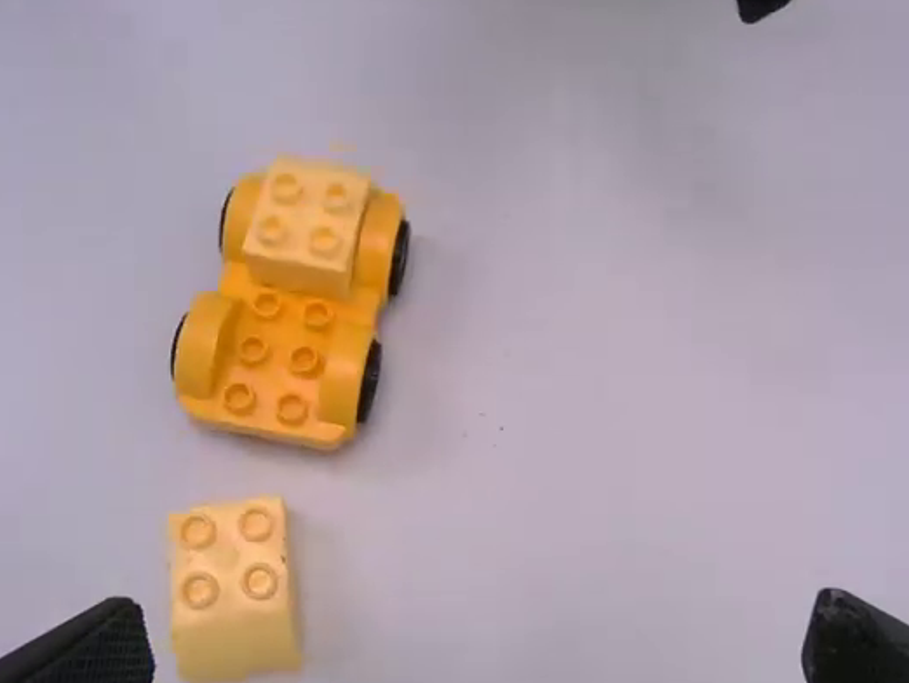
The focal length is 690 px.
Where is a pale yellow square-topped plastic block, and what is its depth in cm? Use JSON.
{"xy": [234, 622], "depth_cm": 18.3}
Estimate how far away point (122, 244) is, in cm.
24.2
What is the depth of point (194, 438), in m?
0.220
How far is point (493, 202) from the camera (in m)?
0.270
